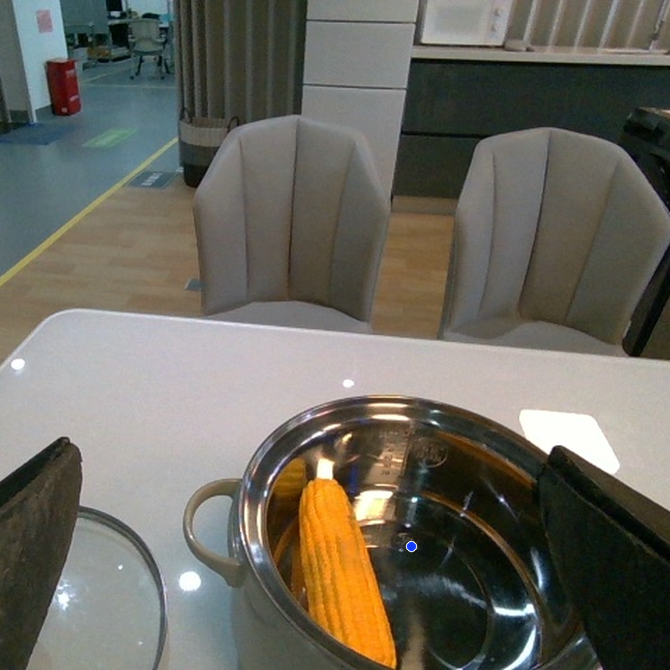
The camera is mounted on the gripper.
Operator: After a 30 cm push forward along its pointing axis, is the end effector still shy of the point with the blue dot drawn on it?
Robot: no
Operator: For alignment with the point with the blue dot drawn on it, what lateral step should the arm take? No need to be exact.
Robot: 12 cm to the right
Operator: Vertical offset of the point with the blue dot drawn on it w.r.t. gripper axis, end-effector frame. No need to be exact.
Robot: 30 cm down
